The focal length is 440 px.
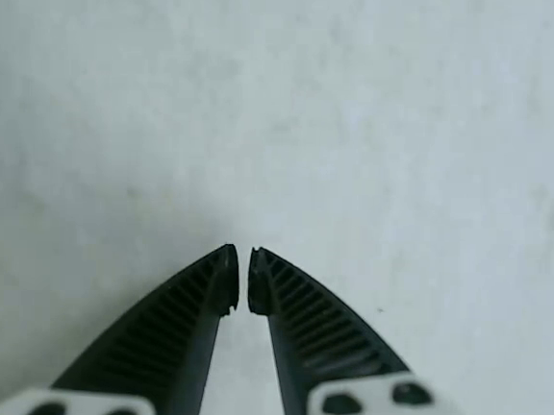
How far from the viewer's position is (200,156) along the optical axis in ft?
0.513

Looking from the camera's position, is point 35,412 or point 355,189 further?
point 355,189

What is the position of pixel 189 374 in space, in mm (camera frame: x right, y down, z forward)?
(-18, 35, 92)

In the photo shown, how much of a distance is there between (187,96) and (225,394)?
0.109 m

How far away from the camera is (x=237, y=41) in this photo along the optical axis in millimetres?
162

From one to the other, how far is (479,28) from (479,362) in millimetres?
145

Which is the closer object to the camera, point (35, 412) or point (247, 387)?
point (35, 412)

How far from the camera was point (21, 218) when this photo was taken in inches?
5.52

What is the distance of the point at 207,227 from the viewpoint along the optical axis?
156 mm

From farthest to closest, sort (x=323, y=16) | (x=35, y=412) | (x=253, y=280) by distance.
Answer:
1. (x=323, y=16)
2. (x=253, y=280)
3. (x=35, y=412)

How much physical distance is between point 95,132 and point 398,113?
117 mm

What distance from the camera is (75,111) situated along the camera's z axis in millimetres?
146

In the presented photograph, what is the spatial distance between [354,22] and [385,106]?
35mm

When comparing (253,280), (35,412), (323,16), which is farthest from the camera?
(323,16)

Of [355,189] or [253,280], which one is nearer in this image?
[253,280]

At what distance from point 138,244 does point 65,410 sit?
0.259 ft

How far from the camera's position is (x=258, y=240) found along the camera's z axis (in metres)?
0.163

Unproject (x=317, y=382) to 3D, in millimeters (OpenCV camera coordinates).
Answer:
(8, 34, 86)

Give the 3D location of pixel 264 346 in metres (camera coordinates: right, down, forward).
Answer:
(-0.005, 0.053, 0.166)

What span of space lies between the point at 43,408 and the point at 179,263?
0.262ft

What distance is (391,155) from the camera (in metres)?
0.180

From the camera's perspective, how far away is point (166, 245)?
0.499ft

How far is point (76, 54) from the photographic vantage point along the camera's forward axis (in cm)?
14.6
